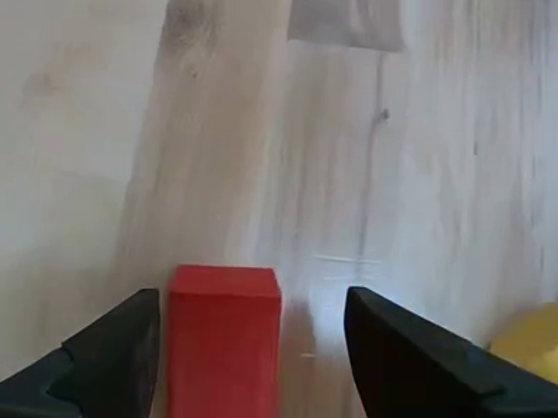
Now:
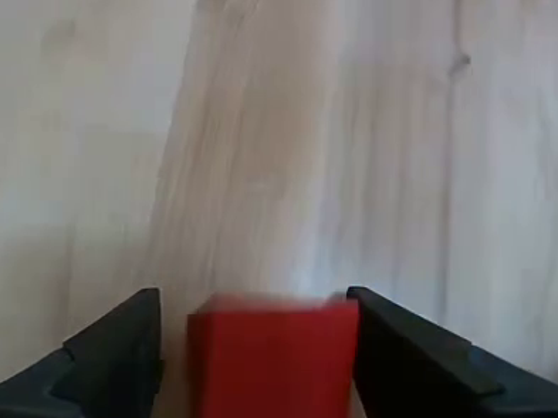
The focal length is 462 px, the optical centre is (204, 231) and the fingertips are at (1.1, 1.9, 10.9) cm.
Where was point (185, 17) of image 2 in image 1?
[145, 75]
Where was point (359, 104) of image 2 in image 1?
[293, 151]
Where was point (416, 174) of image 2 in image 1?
[339, 211]
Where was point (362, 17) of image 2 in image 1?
[299, 74]
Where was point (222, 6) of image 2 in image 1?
[178, 64]
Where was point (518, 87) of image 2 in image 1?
[429, 139]
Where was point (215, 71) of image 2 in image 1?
[170, 124]
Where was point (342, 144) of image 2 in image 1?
[278, 185]
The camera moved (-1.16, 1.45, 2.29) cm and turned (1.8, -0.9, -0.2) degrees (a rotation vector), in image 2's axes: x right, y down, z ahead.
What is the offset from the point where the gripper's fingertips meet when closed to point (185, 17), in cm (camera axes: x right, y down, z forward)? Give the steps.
In image 1: (145, 75)
Lens distortion: small
With the camera's turn undone = (145, 75) rotated by (-1.8, 0.9, 0.2) degrees = (153, 91)
Parallax in y = 91 - 17 = 74 px
Pixels from centre = 91 - 231 = -140 px
Depth = (focal length * move down - pixels from centre * move ahead) / parallax = (462 * 1.45 - (-140) * 2.29) / 74 = (669.9 - (-320.6)) / 74 = 990.5 / 74 = 13.4 cm
Right of the camera = (x - centre x) * depth / focal length = (185 - 204) * 13.4 / 462 = -0.6 cm
Down from the camera = (y - centre y) * depth / focal length = (17 - 231) * 13.4 / 462 = -6.2 cm
From the fingertips = (right, down, depth) - fingertips = (-0.6, -6.2, 13.4) - (1.1, 1.9, 10.9) = (-1.7, -8.1, 2.5) cm
Would the fingertips close on that exact spot? no
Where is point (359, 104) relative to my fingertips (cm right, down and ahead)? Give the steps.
In image 1: (293, 151)
Lens distortion: small
With the camera's turn undone = (293, 151) rotated by (-1.8, 0.9, 0.2) degrees = (300, 166)
Parallax in y = 166 - 104 = 62 px
Pixels from centre = 166 - 231 = -65 px
Depth = (focal length * move down - pixels from centre * move ahead) / parallax = (462 * 1.45 - (-65) * 2.29) / 62 = (669.9 - (-148.85)) / 62 = 818.75 / 62 = 13.2 cm
Right of the camera = (x - centre x) * depth / focal length = (359 - 204) * 13.2 / 462 = 4.4 cm
Down from the camera = (y - centre y) * depth / focal length = (104 - 231) * 13.2 / 462 = -3.6 cm
From the fingertips = (right, down, depth) - fingertips = (4.4, -3.6, 13.2) - (1.1, 1.9, 10.9) = (3.3, -5.5, 2.3) cm
Would the fingertips close on that exact spot? no
